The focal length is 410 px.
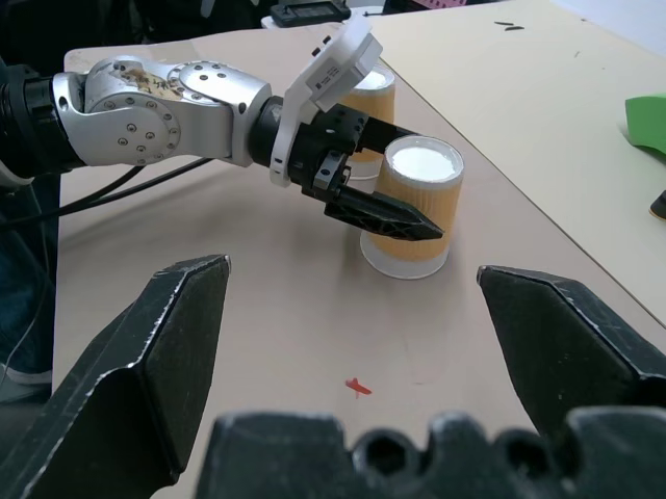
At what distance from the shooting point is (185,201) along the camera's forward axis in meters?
0.35

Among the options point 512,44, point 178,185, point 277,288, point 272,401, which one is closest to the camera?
point 272,401

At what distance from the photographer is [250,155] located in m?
0.29

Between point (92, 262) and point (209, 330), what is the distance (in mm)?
264

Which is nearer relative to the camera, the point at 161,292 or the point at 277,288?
the point at 161,292

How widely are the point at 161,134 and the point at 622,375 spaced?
0.27 metres

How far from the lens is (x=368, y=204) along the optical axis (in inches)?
10.33

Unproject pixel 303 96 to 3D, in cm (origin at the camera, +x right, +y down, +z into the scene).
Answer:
(-1.5, -9.0, 24.1)

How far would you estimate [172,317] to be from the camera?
0.07 metres

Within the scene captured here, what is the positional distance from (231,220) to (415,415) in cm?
20.1

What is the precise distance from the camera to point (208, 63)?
276 mm

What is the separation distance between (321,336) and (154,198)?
0.19 m

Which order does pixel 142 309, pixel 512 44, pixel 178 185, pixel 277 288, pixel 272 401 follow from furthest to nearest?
pixel 512 44 → pixel 178 185 → pixel 277 288 → pixel 272 401 → pixel 142 309

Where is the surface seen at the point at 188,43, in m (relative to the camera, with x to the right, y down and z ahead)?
(-0.197, -0.290, 0.576)

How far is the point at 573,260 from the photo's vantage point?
320 millimetres

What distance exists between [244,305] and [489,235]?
203mm

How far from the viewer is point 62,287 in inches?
11.32

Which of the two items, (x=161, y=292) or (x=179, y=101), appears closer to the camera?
(x=161, y=292)

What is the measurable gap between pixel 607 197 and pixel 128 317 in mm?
425

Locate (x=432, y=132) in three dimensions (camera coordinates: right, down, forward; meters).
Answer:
(0.110, -0.125, 0.441)

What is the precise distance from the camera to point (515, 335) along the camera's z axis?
0.09 meters

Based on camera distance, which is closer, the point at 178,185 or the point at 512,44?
the point at 178,185

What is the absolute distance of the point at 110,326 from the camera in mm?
64
